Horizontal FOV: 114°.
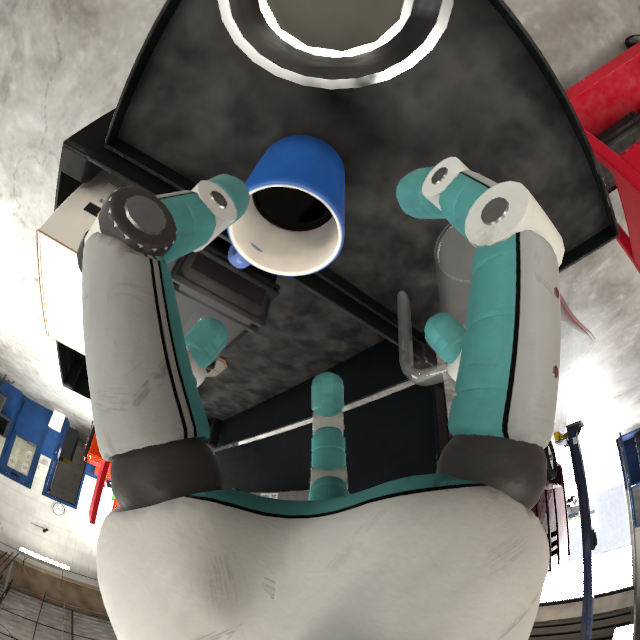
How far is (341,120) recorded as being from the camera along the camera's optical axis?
8.89 inches

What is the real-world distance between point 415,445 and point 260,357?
355 mm

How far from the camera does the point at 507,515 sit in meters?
0.029

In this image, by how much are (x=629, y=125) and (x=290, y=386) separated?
57.46 inches

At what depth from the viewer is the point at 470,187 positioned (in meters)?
0.069

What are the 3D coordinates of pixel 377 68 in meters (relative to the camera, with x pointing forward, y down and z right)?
(0.166, -0.166, 0.038)

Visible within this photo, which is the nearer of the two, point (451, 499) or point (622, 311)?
point (451, 499)

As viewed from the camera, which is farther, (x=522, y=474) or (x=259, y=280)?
(x=259, y=280)

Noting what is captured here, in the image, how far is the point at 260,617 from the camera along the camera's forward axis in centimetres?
2.6

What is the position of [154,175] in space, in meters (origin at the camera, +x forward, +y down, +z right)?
(0.257, -0.137, -0.157)

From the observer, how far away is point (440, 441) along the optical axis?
35.9 centimetres

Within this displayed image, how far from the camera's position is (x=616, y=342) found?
6.275ft

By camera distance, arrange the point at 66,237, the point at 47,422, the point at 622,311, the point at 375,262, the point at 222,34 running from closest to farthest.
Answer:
1. the point at 222,34
2. the point at 66,237
3. the point at 375,262
4. the point at 622,311
5. the point at 47,422

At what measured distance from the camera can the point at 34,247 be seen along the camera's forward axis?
1.629 m

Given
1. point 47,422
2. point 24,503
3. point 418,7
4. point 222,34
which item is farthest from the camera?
point 47,422

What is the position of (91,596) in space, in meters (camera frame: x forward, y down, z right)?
(3.948, 6.154, -5.085)

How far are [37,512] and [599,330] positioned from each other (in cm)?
974.7

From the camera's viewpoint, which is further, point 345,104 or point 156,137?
point 156,137

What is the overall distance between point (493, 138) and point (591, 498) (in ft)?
114.694

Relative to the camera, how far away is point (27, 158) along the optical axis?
1.095 metres

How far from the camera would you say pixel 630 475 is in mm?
3651

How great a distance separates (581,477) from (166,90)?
5.084m

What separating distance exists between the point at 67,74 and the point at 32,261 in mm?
1573
